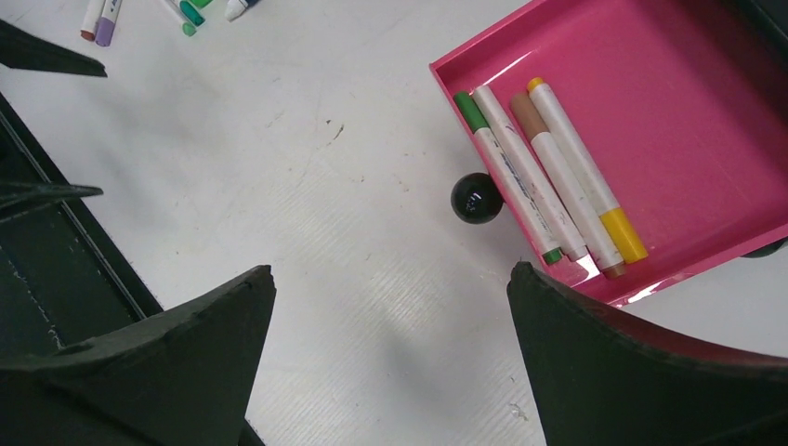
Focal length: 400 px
**In the camera image, which way does the gripper travel when it goes straight from the black knob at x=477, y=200 over to the yellow cap at x=614, y=218: right or left?**
right

**An arrow drawn on the photo from the yellow cap at x=614, y=218 to the black knob points which way horizontally, left or right?**
left

**For someone behind the camera facing the same way, is the pink drawer at x=665, y=78 on their right-hand side?**
yes

